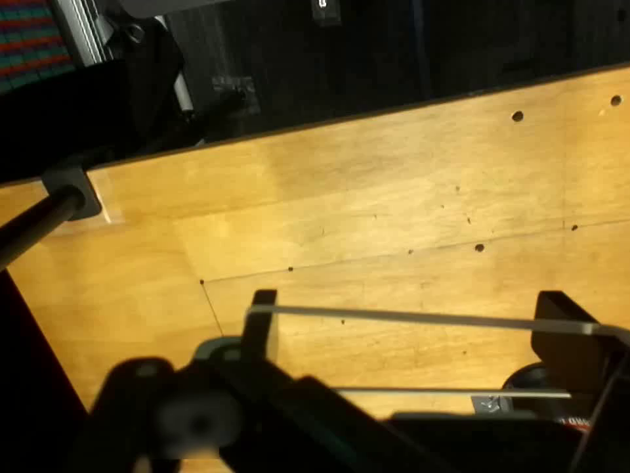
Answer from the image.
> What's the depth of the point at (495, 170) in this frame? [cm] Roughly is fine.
Approx. 45 cm.
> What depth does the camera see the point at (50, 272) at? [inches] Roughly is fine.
Approx. 22 in.
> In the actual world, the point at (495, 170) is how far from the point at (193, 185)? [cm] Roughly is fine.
Approx. 30 cm.
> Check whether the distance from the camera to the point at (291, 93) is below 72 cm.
No.
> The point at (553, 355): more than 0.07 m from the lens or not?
Yes.
